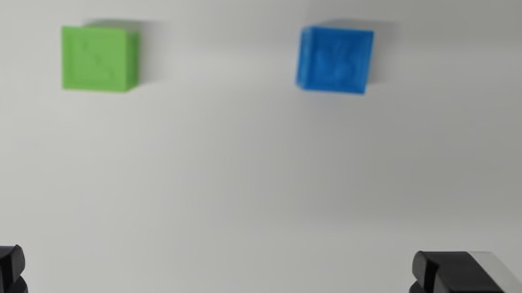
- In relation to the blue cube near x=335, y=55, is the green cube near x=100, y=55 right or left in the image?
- Left.
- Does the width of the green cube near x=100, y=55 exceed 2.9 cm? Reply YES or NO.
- YES.
